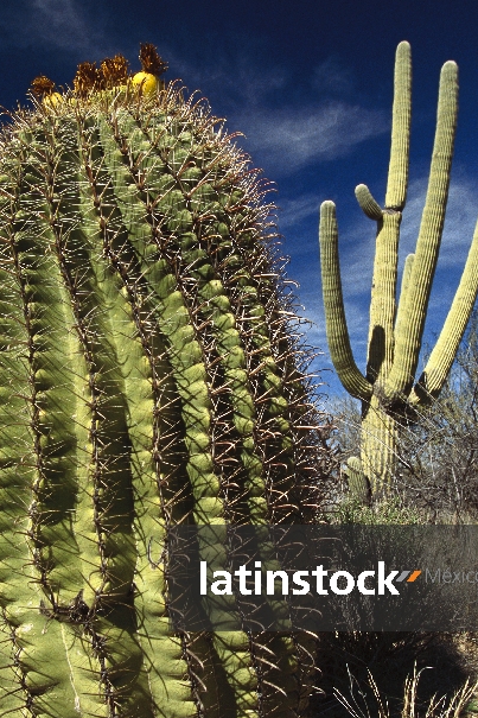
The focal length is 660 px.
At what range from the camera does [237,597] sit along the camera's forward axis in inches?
85.5

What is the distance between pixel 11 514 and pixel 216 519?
685 millimetres

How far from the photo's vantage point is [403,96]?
36.2ft

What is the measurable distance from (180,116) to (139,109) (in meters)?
0.17

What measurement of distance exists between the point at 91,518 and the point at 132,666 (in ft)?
1.61

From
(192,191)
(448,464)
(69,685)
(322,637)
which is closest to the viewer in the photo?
(69,685)

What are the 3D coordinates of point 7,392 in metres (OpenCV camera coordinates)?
(-0.77, 0.11, 2.20)

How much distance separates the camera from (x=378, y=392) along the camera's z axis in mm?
10215

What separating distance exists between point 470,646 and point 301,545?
313cm

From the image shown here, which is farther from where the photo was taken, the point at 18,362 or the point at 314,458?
the point at 314,458

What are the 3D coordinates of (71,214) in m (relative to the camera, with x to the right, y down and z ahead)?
(-0.58, -0.50, 2.35)

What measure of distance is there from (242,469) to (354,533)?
262 cm

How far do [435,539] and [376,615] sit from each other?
248 centimetres

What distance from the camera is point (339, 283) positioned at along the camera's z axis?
9990 mm

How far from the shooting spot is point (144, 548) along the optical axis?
2.11m

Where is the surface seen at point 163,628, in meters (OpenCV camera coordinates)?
(-0.24, 0.86, 2.04)

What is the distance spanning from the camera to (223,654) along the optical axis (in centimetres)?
215

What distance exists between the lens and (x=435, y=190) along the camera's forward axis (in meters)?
10.3

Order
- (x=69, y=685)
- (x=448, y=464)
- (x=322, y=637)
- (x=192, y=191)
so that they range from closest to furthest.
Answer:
(x=69, y=685) < (x=192, y=191) < (x=322, y=637) < (x=448, y=464)

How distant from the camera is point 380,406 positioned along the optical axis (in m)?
10.1

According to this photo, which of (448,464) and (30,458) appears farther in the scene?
(448,464)

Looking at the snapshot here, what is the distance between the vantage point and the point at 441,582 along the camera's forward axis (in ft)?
17.2

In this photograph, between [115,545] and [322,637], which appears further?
[322,637]
